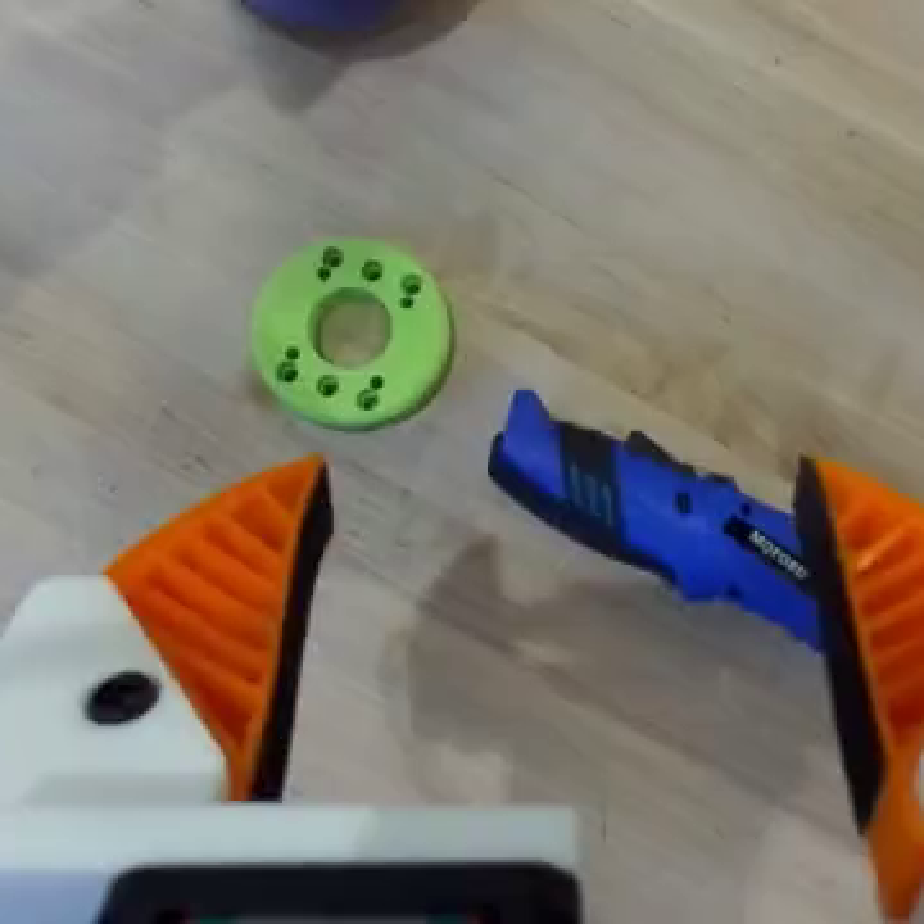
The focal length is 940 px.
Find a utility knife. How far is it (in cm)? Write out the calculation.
Location: (653, 517)
Edge pixels: (642, 568), (692, 470)
Span in the image = √((692 − 642)² + (568 − 470)²) = 110 px
Physical span ≈ 4.8 cm
Distance = focal length × physical span ÷ span in the image = 940 × 4.8 ÷ 110 = 41.0 cm
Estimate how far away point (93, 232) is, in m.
0.44
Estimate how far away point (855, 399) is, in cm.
45.6
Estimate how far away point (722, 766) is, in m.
0.43
